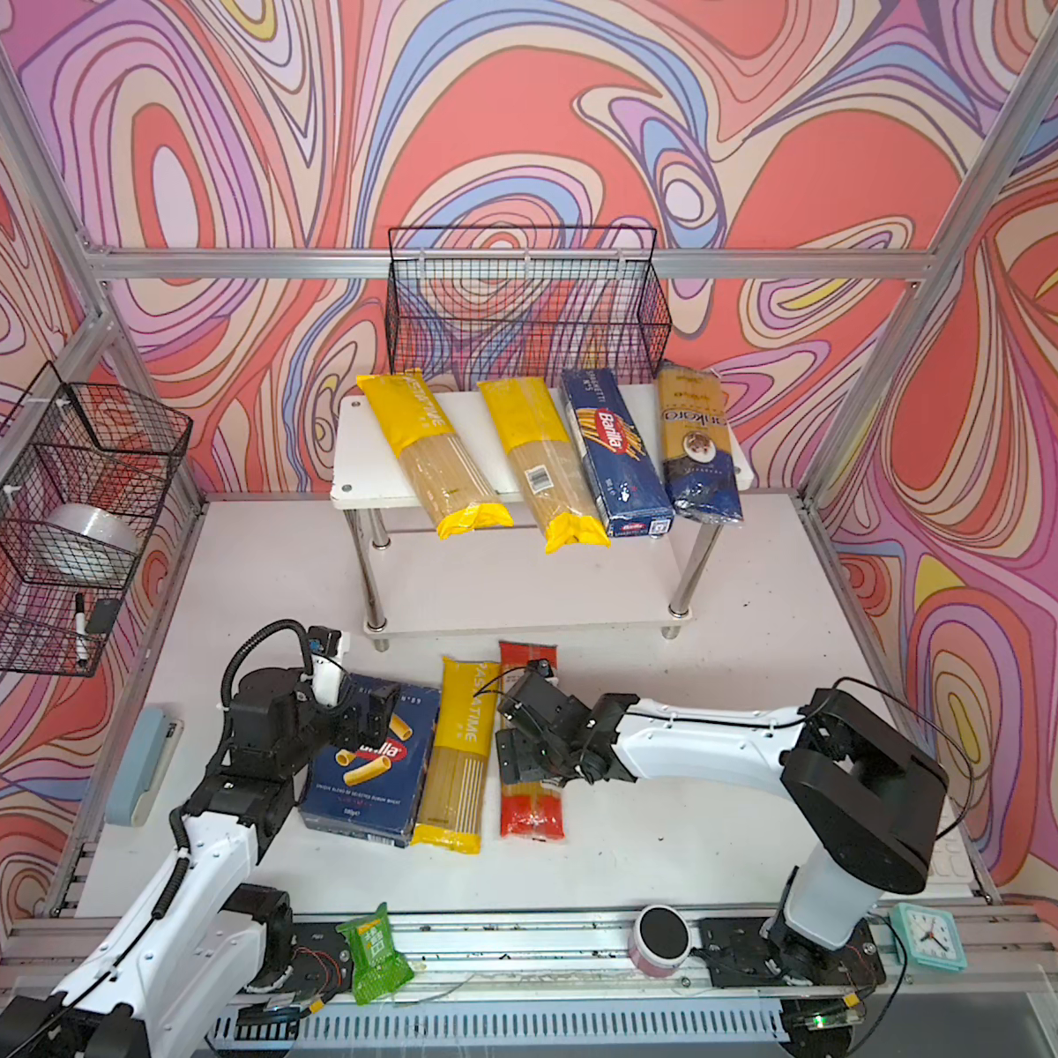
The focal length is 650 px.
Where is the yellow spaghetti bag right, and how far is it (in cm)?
(550, 476), 72.4 cm
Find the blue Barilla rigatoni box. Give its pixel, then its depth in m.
(375, 793), 0.808 m
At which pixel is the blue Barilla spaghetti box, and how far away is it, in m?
(636, 506), 0.693 m
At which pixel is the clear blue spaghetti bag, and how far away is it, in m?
(697, 456), 0.755 m
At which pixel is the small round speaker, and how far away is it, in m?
(660, 935), 0.718 m
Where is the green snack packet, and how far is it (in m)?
(377, 968), 0.729 m
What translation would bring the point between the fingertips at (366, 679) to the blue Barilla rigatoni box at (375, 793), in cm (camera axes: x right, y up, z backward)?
1.7, -13.5, 3.7
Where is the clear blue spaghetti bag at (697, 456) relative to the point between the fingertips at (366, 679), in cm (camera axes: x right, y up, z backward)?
40.3, 27.8, 8.9
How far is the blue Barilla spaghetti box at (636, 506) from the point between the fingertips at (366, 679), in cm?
41.0
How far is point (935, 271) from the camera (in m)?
0.923
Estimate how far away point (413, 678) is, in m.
0.980
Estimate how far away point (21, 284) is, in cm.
80.7
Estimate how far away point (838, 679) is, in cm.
49.9
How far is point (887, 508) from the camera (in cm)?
106.9
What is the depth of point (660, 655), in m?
1.013
